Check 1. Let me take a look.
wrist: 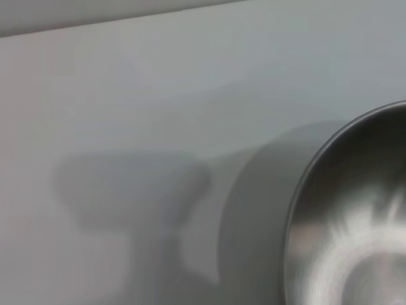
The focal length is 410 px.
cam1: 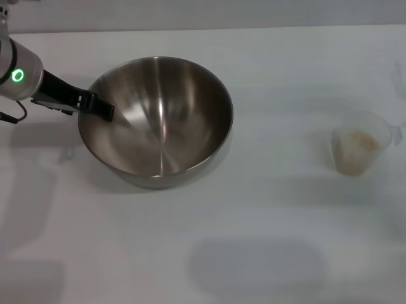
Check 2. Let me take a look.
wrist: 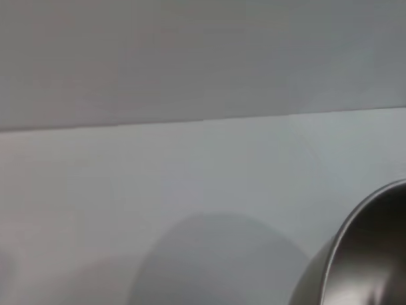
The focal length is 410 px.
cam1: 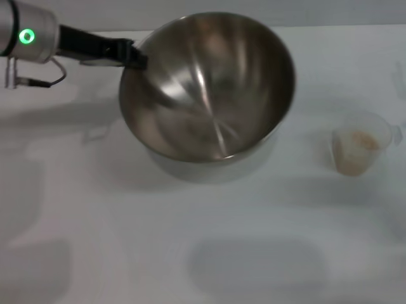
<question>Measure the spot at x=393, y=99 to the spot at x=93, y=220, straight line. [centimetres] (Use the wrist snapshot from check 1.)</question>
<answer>24.8 centimetres</answer>
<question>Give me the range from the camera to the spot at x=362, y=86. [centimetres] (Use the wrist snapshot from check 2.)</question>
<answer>52.8 centimetres</answer>
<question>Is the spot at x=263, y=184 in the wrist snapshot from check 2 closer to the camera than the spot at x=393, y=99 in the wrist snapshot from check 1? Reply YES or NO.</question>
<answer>NO</answer>
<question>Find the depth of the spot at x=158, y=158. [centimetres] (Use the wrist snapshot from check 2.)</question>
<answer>38.8 centimetres</answer>
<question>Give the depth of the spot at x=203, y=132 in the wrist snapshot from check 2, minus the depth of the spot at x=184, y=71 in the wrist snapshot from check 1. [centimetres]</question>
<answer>12.4 centimetres</answer>
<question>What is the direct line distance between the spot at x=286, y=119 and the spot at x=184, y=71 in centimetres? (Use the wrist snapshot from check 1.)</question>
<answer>8.6 centimetres</answer>
